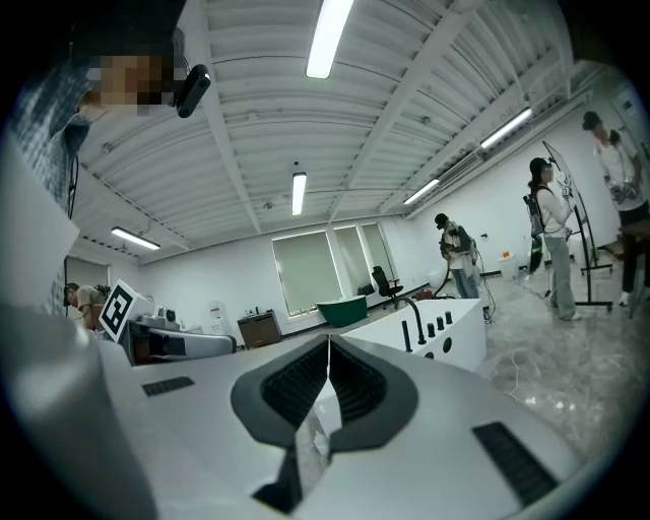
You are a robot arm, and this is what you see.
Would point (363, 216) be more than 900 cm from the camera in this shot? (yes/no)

No

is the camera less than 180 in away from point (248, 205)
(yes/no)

Yes

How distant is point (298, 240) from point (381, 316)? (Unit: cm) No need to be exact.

Point (381, 316) and point (298, 240) sit about 297 cm from each other.

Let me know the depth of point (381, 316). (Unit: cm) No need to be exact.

From the viewpoint of this photo, point (381, 316) is 336 cm away.

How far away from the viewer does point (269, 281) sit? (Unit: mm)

Point (269, 281) has a depth from the camera of 3752 mm.

